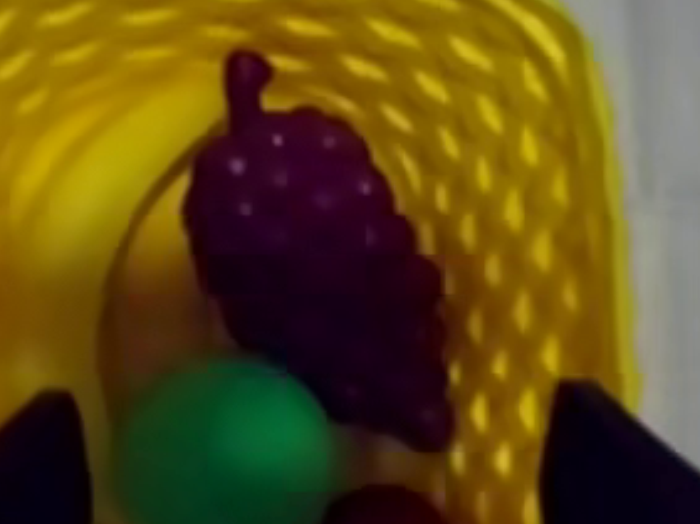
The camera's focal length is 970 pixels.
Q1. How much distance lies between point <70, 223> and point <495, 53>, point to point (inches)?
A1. I'd say 5.1 in.

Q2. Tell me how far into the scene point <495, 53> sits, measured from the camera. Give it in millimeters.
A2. Point <495, 53> sits about 261 mm away.

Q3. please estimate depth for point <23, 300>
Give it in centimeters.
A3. I'd estimate 25.9 cm.

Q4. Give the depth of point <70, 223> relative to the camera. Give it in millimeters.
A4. It's roughly 269 mm from the lens.

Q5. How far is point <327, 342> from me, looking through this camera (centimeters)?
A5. 26.9 cm, roughly.

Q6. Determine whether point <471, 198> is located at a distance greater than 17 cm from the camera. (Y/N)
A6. Y

